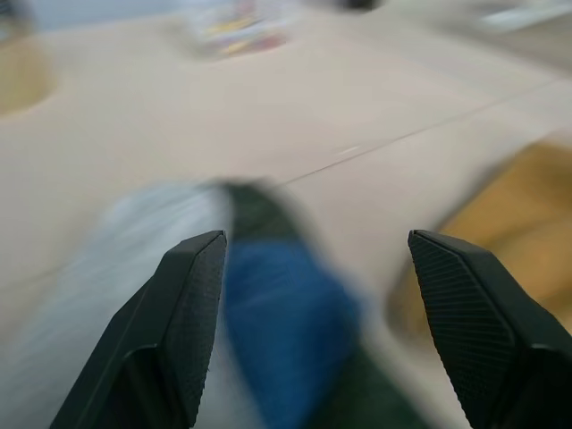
the spot at (183, 216) behind the spot at (143, 323) (depth): 8.3 cm.
3D distance between the spot at (238, 31) and the spot at (143, 323): 41.2 cm.
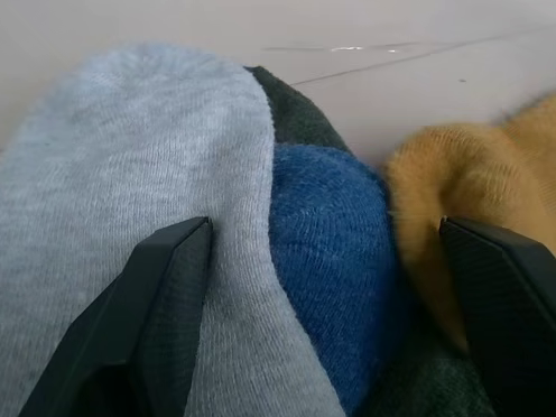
the spot at (540, 48) behind the spot at (197, 192) (depth): 11.3 cm.
3D distance between the spot at (197, 192) and the spot at (230, 123): 2.5 cm.
